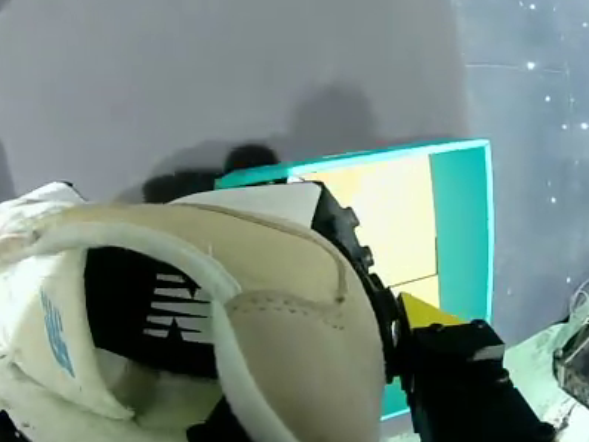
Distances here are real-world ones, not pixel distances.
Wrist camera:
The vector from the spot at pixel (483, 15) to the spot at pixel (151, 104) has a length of 0.567 m.
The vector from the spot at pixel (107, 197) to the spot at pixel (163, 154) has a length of 0.121 m.
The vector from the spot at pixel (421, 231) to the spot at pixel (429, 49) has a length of 0.290 m.
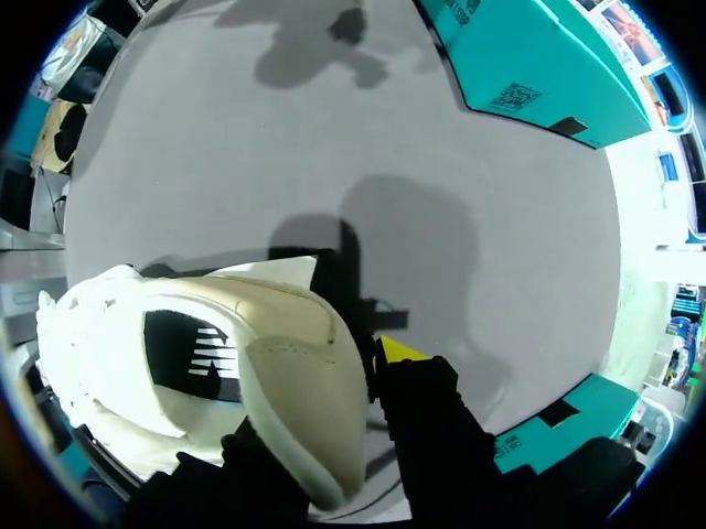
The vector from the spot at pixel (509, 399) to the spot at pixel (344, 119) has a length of 0.351 m.
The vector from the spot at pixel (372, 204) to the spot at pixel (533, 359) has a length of 0.258 m.
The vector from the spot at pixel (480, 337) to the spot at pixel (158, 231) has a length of 0.328 m.
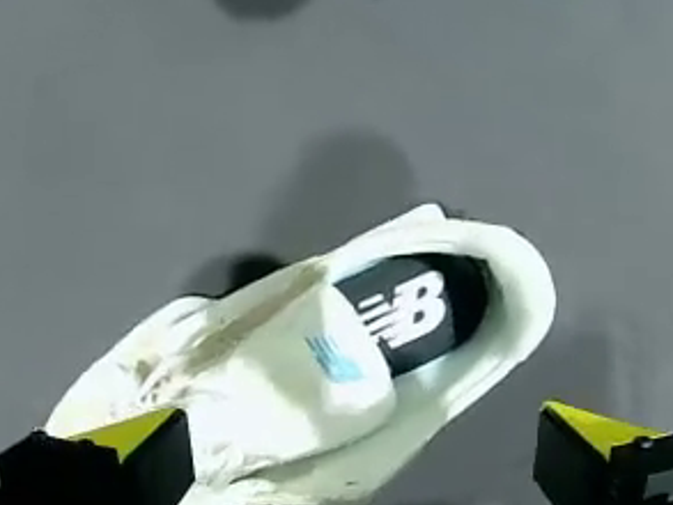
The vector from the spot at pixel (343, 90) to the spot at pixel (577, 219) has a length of 0.176 m.
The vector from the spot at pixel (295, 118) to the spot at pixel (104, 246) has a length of 0.139 m.
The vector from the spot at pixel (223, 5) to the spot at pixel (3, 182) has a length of 0.188 m.
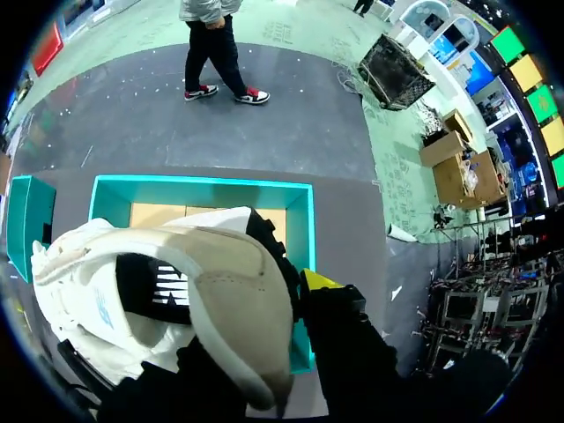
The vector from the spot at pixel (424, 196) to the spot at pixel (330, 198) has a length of 1.772 m.
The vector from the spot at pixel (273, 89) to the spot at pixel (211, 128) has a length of 0.667 m.
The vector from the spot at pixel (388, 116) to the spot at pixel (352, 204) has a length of 1.880 m.
